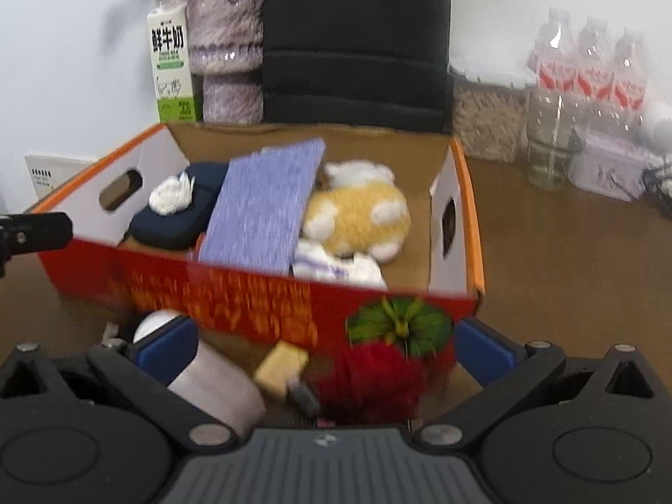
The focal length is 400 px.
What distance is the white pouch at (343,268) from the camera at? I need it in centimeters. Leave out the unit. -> 27.4
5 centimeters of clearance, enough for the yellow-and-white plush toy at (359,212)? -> no
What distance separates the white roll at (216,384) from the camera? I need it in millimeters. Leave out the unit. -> 172
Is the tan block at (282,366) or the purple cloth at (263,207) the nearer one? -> tan block
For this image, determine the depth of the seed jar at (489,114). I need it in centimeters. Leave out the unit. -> 46.5
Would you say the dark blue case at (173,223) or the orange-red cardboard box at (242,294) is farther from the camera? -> dark blue case
